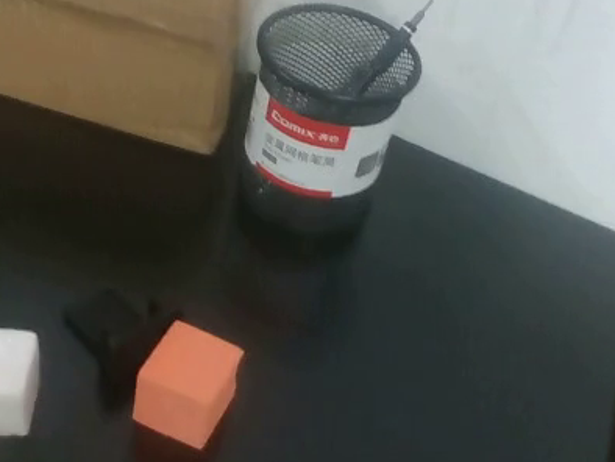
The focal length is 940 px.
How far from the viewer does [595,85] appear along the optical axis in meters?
0.589

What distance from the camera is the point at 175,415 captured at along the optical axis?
421 mm

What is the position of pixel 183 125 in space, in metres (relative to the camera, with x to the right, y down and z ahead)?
(-0.075, -0.064, 0.568)

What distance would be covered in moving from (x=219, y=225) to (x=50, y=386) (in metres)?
0.145

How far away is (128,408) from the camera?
1.441 ft

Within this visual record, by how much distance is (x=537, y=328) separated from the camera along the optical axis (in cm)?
54.8

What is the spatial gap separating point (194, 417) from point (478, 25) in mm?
321

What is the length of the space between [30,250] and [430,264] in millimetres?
229

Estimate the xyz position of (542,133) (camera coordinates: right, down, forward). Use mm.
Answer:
(156, -65, 621)

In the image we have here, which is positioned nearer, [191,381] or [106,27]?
[191,381]

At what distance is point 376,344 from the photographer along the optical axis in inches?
20.01

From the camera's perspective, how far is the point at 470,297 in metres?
0.553

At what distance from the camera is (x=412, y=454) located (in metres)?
0.462

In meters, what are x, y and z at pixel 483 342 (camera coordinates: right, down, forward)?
(0.099, 0.063, 0.529)

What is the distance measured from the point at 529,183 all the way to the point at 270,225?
202 millimetres

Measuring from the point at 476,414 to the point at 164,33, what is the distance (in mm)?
268

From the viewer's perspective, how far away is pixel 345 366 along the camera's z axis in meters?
0.492

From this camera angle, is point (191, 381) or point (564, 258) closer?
point (191, 381)

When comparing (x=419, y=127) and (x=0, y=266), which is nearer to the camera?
(x=0, y=266)

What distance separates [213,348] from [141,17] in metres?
0.200

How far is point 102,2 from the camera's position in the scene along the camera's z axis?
1.709 feet
